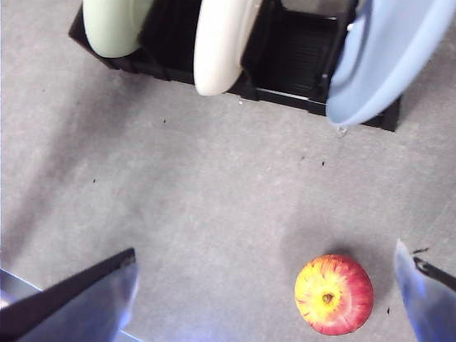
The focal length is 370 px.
- The apple sideways from the fingers: how far?
- right by 57 millimetres
- Quick check: fingertips to the apple, along the approach axis, how far?
- 156 millimetres
- In the camera's picture, would you move the gripper up or down to point at the apple?
- down
